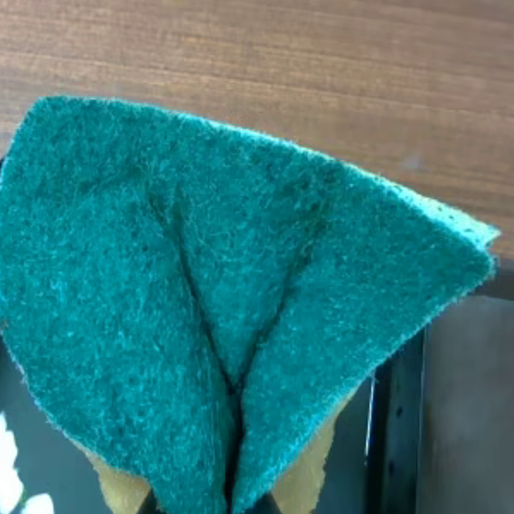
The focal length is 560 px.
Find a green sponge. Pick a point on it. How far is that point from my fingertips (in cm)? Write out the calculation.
Where the fingertips would meet: at (206, 508), depth ≈ 9.5 cm
Green sponge: at (220, 269), depth ≈ 8.0 cm
Ahead = object depth - fingertip depth = 8.0 - 9.5 = -1.5 cm
Right of the fingertips ≈ 0.2 cm
Down from the fingertips ≈ -4.0 cm
Total distance = √(ahead² + right² + down²) = √((-1.5)² + 0.2² + (-4.0)²) = 4.3 cm
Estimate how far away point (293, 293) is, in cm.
7.9
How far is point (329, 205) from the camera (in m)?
0.074
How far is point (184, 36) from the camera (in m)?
0.323
